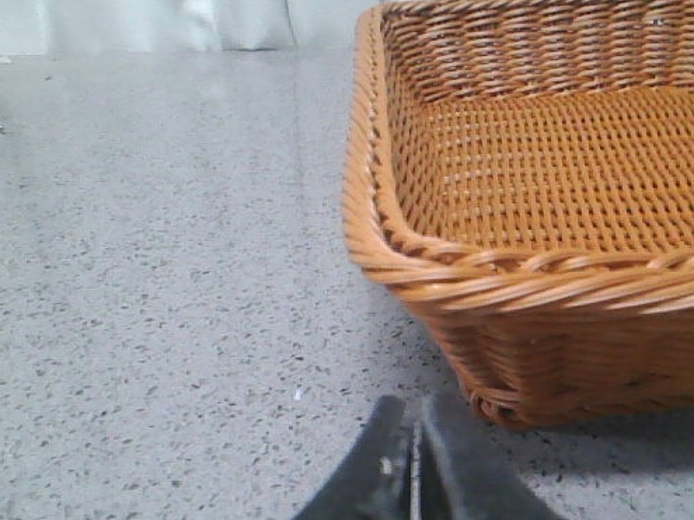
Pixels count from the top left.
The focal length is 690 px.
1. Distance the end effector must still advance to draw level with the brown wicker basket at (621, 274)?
3.7 cm
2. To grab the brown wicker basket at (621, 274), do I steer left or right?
right
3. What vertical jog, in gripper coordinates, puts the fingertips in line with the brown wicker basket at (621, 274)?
up 2.3 cm
